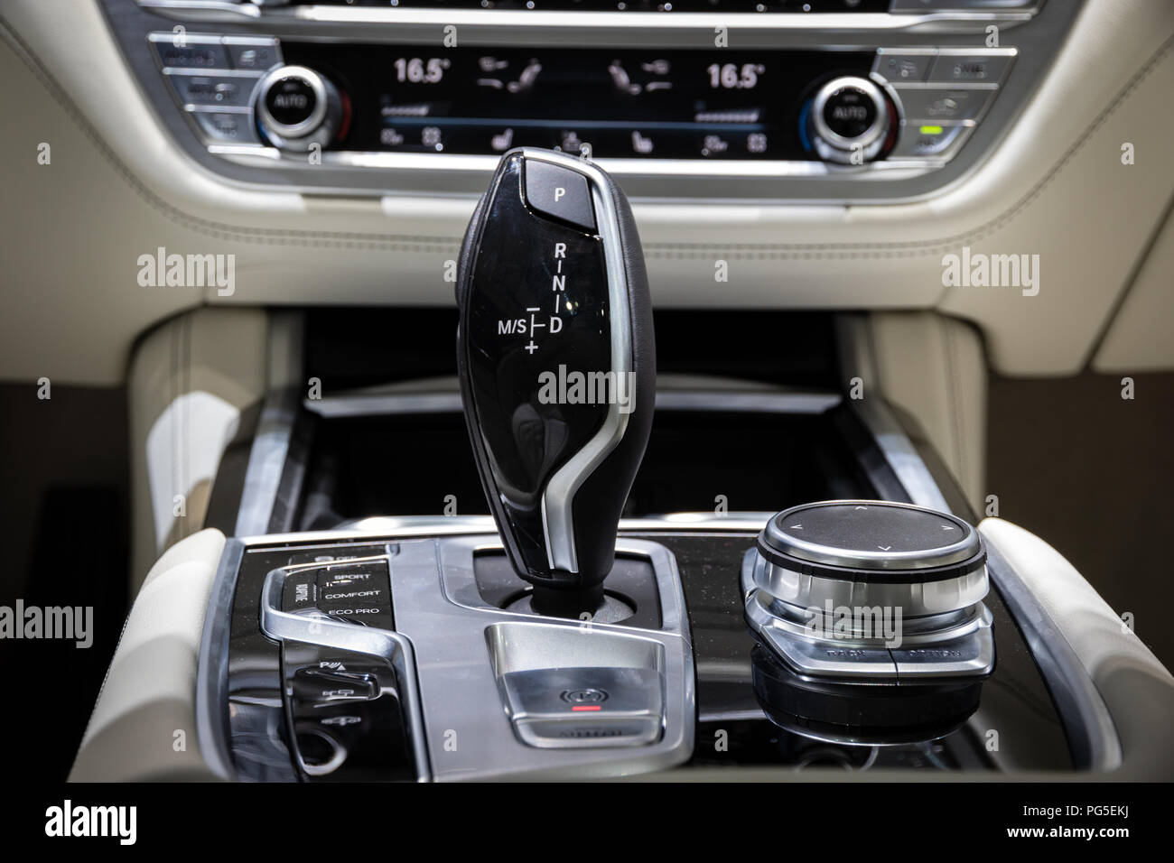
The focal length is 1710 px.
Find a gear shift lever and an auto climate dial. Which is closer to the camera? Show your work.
Gear shift lever: pixel (555, 367), depth ~ 44.0 cm
Auto climate dial: pixel (849, 121), depth ~ 61.9 cm
Compare the depths: 44.0 < 61.9
Closer: gear shift lever
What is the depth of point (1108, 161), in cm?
62.6
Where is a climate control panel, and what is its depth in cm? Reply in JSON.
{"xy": [586, 97], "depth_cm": 62.3}
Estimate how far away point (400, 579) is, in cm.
49.4
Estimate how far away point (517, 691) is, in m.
0.43
